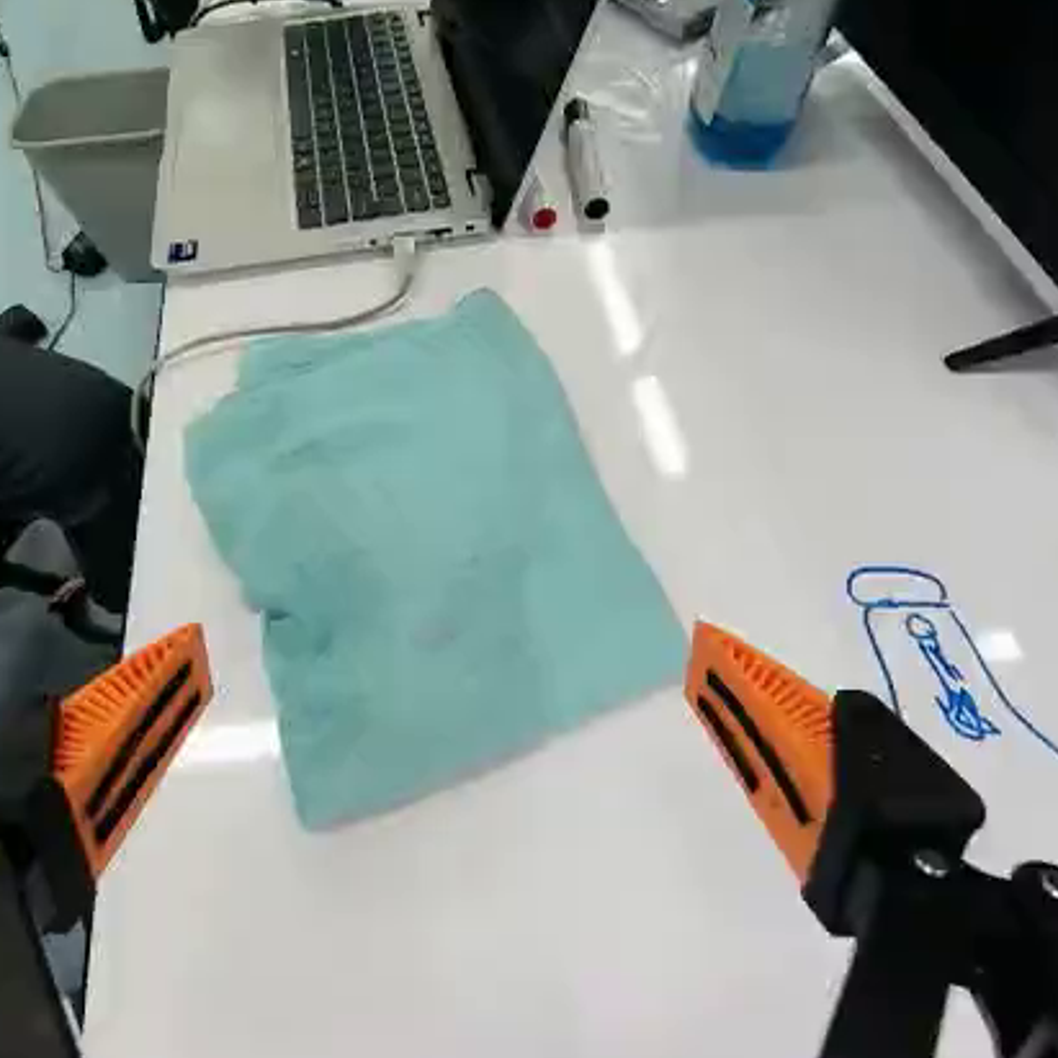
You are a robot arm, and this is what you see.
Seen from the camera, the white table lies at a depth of 8 inches.
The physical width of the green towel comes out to 7 inches.
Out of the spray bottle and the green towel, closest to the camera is the green towel.
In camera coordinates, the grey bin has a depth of 48 inches.
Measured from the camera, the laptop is 18 inches away.
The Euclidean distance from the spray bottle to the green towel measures 15 inches.
